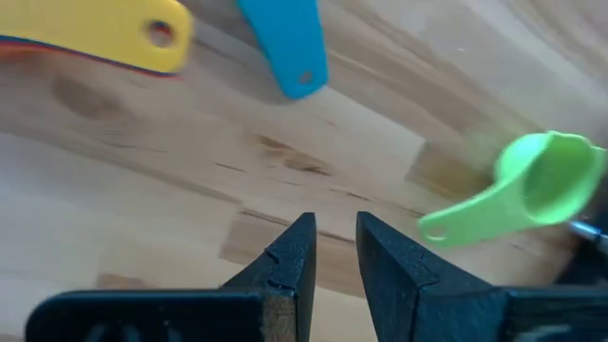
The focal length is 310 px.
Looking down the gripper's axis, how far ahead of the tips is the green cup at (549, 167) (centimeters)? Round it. 11cm
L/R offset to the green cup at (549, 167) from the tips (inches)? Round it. 6in to the right
